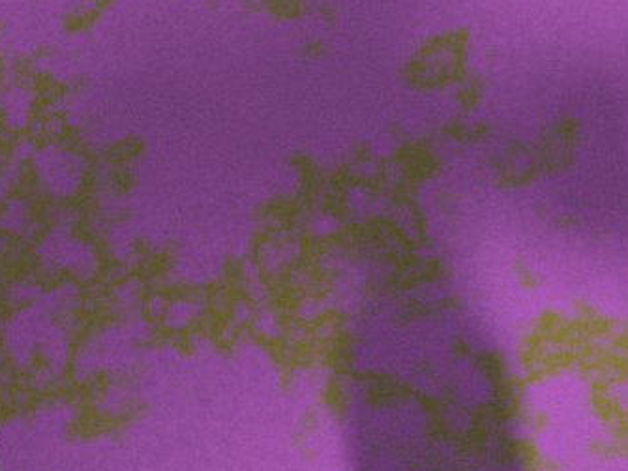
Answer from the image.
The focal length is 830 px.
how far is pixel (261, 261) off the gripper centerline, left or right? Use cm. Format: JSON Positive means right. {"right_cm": -2.2}
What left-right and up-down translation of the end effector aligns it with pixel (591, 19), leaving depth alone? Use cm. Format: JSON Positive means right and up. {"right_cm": 8.6, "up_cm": 4.4}
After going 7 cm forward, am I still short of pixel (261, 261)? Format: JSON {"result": true}
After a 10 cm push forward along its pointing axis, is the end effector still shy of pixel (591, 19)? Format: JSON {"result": true}
